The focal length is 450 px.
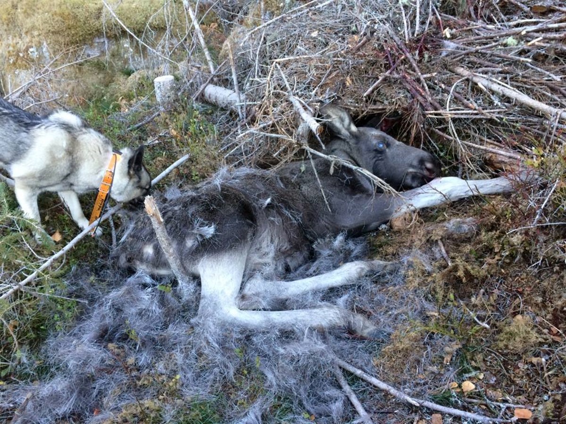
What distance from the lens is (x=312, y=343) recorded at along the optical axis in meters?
3.28

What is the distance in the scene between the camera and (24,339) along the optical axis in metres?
3.44

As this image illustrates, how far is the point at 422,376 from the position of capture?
2949 mm

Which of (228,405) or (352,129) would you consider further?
(352,129)

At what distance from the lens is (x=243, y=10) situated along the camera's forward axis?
6344 mm

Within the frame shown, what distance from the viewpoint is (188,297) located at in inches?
150

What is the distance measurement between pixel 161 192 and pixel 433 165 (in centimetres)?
269

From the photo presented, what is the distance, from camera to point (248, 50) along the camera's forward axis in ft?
16.5

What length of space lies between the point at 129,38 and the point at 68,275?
13.8ft

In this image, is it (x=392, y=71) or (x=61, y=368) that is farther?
(x=392, y=71)

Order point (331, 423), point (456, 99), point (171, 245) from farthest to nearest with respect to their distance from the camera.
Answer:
point (456, 99), point (171, 245), point (331, 423)

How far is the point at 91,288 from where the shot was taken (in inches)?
151

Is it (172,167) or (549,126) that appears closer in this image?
(549,126)

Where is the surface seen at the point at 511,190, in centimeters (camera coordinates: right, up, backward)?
(192, 18, -381)

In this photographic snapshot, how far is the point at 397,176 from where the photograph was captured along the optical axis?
4.53 m

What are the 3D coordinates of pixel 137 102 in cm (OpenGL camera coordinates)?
(-184, 138, -570)

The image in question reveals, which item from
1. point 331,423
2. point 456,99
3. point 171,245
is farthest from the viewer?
point 456,99

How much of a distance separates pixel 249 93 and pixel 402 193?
6.40 feet

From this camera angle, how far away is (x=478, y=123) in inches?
166

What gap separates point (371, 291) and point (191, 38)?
4528 millimetres

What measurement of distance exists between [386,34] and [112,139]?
3.13 m

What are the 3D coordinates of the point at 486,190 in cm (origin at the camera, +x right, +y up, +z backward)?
(178, 19, -395)

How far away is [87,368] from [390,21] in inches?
166
